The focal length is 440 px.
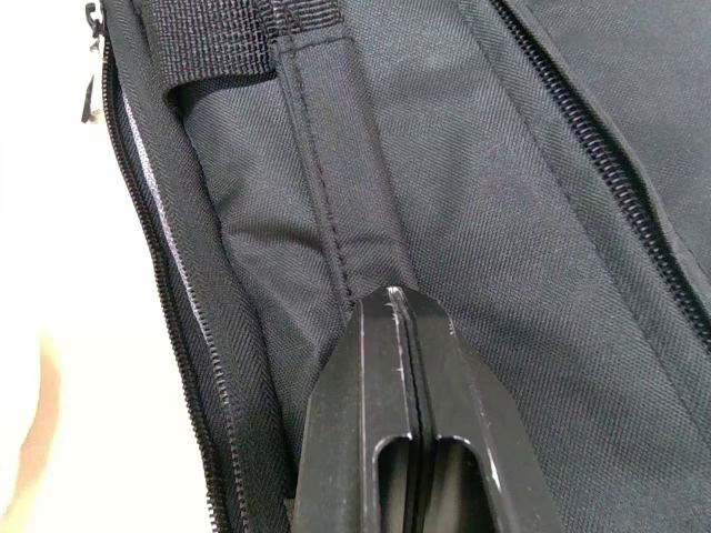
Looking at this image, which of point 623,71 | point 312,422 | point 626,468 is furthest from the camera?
point 623,71

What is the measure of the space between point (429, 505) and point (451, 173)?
7.3cm

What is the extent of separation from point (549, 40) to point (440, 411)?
99 mm

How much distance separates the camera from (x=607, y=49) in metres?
0.120

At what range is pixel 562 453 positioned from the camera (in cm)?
8.8

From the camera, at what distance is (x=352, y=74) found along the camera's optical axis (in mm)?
112

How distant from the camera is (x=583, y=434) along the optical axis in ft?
0.289

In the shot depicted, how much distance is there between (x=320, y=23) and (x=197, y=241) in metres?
0.066

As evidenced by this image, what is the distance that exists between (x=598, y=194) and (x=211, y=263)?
0.092 m

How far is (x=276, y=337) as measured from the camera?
0.330 feet

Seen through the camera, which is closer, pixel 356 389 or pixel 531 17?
pixel 356 389

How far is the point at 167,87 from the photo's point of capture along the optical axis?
0.387 ft

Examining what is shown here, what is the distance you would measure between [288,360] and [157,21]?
0.328 feet

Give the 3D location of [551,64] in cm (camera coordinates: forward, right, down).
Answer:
(10.7, 4.9, -5.0)

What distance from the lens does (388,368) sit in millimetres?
66

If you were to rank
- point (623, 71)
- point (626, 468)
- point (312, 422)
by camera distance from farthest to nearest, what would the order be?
point (623, 71) > point (626, 468) > point (312, 422)

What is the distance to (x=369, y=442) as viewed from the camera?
0.057m

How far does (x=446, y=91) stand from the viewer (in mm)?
111

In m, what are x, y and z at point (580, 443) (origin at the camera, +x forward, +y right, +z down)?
(0.088, 0.046, 0.037)

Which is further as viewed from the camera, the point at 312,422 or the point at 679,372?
the point at 679,372

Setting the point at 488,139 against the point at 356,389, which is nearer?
the point at 356,389

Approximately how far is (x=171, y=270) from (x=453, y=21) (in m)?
0.100

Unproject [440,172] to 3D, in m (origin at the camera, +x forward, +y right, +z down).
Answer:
(0.107, 0.021, -0.023)
